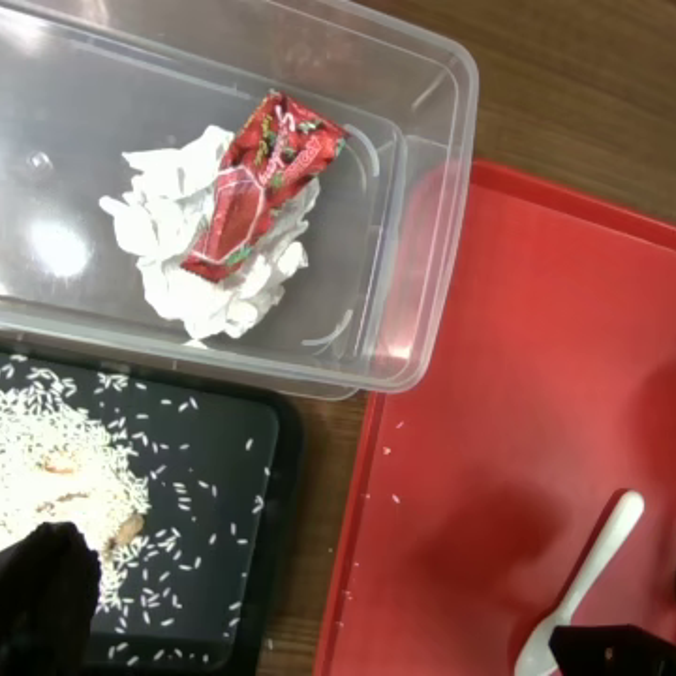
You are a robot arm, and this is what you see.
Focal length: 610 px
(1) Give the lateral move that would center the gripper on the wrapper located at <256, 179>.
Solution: 7.4cm left.
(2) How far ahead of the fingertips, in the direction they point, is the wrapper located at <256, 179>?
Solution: 28.1cm.
